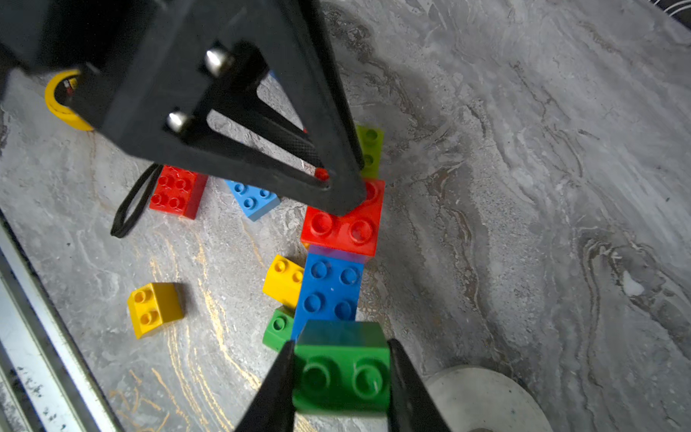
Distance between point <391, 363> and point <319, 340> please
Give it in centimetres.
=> 2.5 cm
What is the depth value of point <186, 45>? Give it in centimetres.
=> 6.1 cm
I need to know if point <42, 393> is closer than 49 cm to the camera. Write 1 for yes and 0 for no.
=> 1
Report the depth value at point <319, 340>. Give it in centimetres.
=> 9.0 cm
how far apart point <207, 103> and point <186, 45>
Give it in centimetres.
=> 1.8 cm
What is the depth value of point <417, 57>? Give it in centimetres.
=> 29.2 cm
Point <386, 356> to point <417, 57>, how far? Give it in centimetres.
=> 30.4 cm
